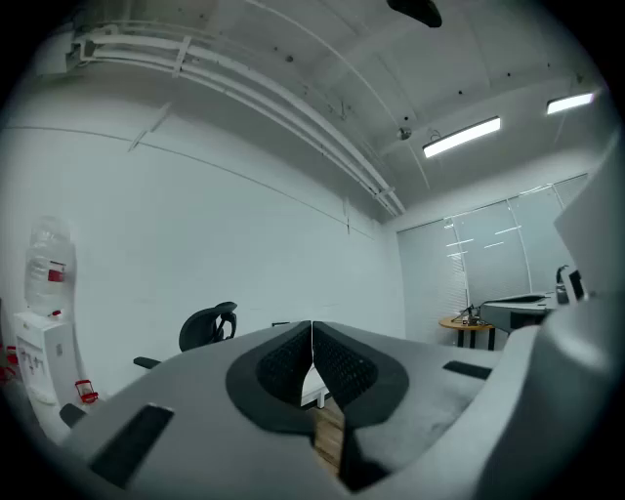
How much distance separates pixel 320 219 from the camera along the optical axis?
5.778ft

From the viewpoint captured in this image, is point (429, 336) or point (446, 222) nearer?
point (429, 336)

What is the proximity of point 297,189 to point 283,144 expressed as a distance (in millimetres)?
716

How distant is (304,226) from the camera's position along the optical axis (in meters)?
1.555

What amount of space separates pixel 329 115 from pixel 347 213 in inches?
56.59

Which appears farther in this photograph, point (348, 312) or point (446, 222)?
point (446, 222)

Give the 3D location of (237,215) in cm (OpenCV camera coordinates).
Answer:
(-59.7, -28.0, 110.3)

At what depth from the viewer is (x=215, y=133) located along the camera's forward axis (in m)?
1.061

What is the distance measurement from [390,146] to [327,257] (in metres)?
2.366

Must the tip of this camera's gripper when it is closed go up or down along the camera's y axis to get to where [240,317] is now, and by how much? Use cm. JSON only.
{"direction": "down", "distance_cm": 43.6}

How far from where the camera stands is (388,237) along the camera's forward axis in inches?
116.99

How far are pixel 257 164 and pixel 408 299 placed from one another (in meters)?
3.167

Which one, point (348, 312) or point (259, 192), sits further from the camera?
point (348, 312)

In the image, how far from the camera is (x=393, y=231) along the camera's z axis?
2.922 metres

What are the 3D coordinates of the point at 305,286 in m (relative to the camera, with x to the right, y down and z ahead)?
(-0.063, 0.353, 1.387)

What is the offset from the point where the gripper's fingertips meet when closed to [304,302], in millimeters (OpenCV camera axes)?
(-79, 438, 1225)

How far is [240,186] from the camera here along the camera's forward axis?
1.167 metres

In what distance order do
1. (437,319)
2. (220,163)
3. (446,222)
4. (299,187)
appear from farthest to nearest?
(446,222), (437,319), (299,187), (220,163)

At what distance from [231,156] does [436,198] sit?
3.454 m

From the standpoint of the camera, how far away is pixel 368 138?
7.348ft

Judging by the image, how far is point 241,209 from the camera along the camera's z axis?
1135mm

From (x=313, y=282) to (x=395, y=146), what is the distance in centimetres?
277.1

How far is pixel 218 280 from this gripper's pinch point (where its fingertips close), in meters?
1.048

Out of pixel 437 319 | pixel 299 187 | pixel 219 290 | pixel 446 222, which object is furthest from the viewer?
pixel 446 222

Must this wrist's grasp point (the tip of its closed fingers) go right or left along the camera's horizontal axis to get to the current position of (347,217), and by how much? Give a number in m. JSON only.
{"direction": "right", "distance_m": 0.533}

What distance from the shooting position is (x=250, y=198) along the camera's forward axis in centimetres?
120.9

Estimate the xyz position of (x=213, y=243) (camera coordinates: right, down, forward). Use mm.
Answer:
(-702, -45, 940)
